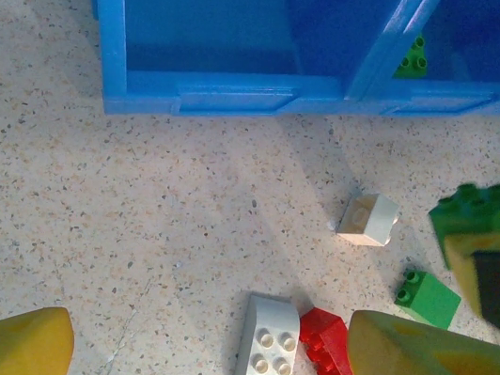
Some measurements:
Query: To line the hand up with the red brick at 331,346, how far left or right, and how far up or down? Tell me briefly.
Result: That's 7.8 cm right and 11.9 cm down.
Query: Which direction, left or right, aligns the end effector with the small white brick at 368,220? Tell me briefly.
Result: Looks like right.
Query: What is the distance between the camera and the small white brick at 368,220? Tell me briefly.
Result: It's about 24.7 cm away.
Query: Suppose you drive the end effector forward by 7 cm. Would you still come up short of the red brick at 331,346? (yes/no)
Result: Yes
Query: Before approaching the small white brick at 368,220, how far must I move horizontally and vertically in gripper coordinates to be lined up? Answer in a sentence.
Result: It's 10.8 cm right and 5.5 cm down in the gripper's frame.
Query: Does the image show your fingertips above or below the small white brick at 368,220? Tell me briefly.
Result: In the image, the fingertips are below the small white brick at 368,220.
